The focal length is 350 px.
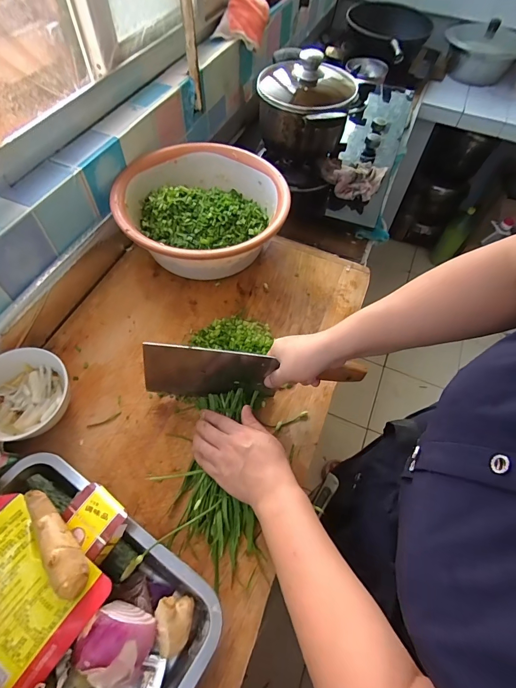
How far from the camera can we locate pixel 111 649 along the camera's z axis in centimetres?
32.0

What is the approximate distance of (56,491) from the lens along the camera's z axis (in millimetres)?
413

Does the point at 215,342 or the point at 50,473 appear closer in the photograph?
the point at 50,473

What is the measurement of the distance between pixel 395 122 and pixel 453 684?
226.8 cm

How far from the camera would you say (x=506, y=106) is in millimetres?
1298

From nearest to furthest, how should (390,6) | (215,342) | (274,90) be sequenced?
1. (215,342)
2. (274,90)
3. (390,6)

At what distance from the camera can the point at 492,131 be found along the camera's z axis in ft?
4.25

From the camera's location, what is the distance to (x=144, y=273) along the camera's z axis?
0.64 meters

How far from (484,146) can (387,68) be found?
594mm

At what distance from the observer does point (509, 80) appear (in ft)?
4.42

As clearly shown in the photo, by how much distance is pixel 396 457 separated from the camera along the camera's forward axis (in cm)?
40.0

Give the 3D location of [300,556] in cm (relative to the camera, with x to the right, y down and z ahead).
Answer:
(4.0, 20.2, 33.5)

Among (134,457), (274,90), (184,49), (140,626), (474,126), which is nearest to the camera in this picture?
(140,626)

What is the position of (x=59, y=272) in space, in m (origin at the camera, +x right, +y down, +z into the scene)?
(-0.309, -0.112, 0.553)

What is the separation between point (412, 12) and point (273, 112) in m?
1.48

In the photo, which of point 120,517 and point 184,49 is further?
point 184,49

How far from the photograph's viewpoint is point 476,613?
18.5cm

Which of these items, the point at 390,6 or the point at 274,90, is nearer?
the point at 274,90

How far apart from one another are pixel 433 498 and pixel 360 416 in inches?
46.93

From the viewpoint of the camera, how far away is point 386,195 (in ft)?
3.39

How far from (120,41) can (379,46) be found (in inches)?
47.34

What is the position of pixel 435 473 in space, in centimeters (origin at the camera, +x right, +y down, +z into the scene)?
(12.6, 9.2, 25.1)

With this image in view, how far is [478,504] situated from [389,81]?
4.921 ft
